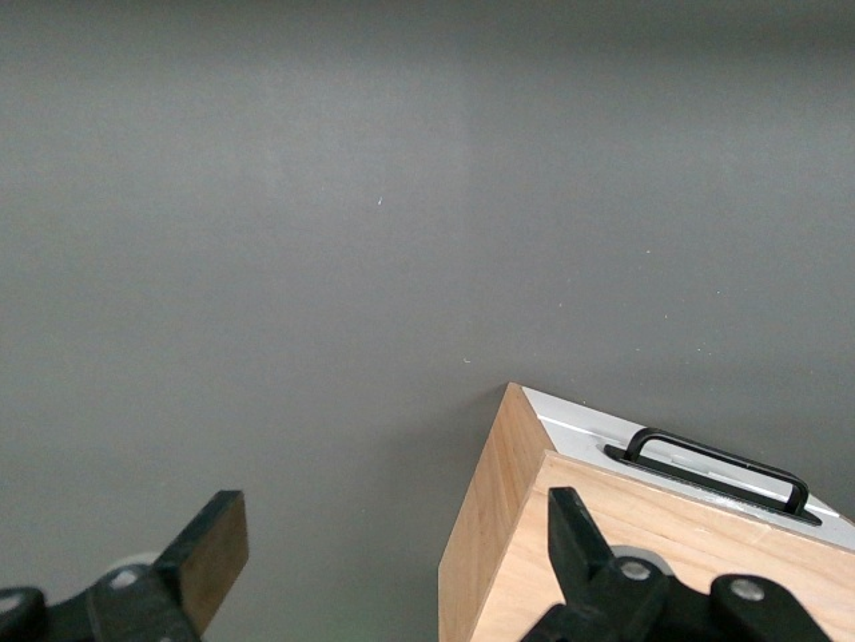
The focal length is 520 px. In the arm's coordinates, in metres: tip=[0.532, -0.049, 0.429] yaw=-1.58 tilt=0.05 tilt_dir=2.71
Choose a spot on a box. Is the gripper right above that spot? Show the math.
Box: at (535, 537)
Going straight down, the gripper lands at: (430, 330)
Error right in the picture ≈ 0.085 m
Error up in the picture ≈ -0.141 m
Picture right, in the arm's axes = (cos(yaw), sin(yaw)) = (cos(-1.58), sin(-1.58)) = (-0.009, -1.000)
Picture up, in the arm's axes = (-sin(yaw), cos(yaw)) = (1.000, -0.009)
Move = error right × picture right + error up × picture up = 0.085 × (-0.009, -1.000) + (-0.141) × (1.000, -0.009) = (-0.142, -0.084) m
Goal = tip + move = (0.532, -0.049) + (-0.142, -0.084) = (0.390, -0.133) m
Distance to move = √((-0.142)² + (-0.084)²) = 0.165 m
Lined up (within 0.02 m)? 0.165 ≥ 0.02, so no
